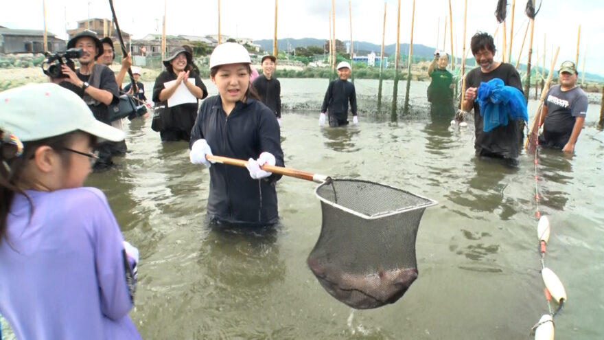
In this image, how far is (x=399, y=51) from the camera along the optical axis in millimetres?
14297

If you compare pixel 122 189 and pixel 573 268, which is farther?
pixel 122 189

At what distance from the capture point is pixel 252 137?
3.31 metres

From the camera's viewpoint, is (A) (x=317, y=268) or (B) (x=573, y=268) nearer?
(A) (x=317, y=268)

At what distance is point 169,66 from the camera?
6.51m

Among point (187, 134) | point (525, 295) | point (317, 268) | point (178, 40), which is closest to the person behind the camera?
point (317, 268)

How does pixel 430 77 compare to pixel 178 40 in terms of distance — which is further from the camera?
pixel 178 40

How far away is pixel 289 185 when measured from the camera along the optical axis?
6023 mm

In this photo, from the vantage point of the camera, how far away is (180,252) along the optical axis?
12.5ft

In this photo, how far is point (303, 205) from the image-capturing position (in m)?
5.18

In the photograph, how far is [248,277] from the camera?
338 centimetres

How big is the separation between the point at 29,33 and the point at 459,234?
188ft

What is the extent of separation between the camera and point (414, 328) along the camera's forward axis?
9.23 ft

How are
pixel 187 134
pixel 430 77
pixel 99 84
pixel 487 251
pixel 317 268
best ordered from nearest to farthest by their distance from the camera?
pixel 317 268 → pixel 487 251 → pixel 99 84 → pixel 187 134 → pixel 430 77

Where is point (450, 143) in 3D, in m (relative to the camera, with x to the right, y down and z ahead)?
(3.52, -0.62, 9.33)

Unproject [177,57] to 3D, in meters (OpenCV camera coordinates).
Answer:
(-2.01, -1.82, 6.36)

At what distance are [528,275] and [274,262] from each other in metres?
2.27

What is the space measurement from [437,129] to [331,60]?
623 centimetres

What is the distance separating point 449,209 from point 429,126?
7.74 m

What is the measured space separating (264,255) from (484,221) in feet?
8.80

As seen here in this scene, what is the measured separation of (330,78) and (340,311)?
13582 millimetres

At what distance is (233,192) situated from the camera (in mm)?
3480

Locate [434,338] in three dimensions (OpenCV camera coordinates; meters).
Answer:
(0.91, 1.16, 2.70)
